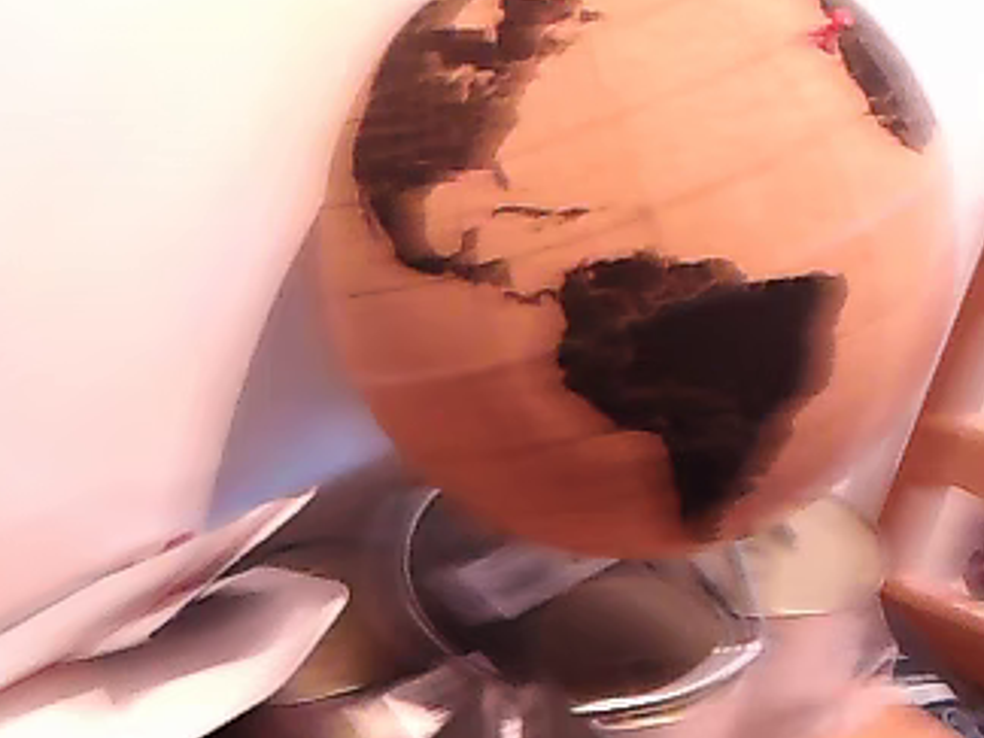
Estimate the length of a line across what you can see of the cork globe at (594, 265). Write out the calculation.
Physical size ≈ 22.5 cm
Endpoints: (376, 415), (900, 57)
Size in pixels = √((900 - 376)² + (415 - 57)²) = 635 px
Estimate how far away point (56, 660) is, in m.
0.531
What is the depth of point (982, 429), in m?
0.961
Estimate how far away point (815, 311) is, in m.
0.449
